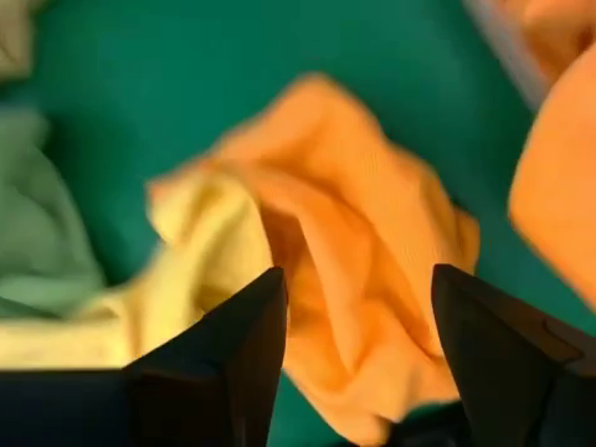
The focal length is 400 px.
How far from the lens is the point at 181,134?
263mm

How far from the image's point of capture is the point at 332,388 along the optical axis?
222 mm

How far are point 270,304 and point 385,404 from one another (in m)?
0.160

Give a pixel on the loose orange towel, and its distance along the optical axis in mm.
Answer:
[350, 253], 206 mm

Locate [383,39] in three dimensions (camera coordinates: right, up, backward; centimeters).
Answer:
(4.6, 10.0, -21.6)

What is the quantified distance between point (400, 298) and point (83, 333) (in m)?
0.216

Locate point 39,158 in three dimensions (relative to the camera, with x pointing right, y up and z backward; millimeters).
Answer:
(-171, 43, -274)

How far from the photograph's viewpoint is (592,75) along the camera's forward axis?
0.422 ft

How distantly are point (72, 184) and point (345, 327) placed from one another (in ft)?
0.723

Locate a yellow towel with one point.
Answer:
[191,248]

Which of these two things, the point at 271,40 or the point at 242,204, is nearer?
the point at 242,204

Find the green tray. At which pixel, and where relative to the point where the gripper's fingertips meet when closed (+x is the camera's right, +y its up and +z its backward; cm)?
[171,86], offset (-9.4, 10.4, -14.6)

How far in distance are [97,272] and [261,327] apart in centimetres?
25.8

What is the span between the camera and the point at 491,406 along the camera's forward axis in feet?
0.248

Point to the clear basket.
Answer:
(507, 50)

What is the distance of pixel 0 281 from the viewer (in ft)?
0.886

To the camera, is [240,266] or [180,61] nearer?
[240,266]

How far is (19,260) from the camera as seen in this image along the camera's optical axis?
0.889 ft

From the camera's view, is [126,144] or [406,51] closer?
[406,51]

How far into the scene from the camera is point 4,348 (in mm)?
276

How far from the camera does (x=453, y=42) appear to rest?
20.7 cm
